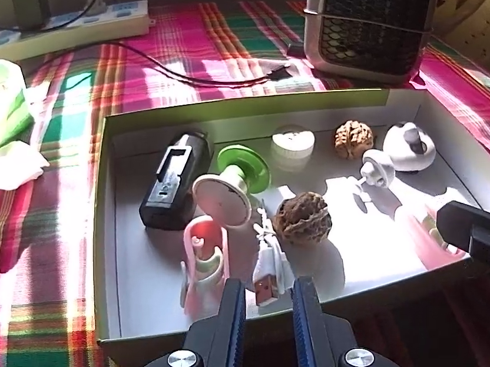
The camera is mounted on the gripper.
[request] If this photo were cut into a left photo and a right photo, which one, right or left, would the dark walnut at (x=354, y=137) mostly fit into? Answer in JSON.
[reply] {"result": "right"}
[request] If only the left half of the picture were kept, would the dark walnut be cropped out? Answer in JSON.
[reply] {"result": "yes"}
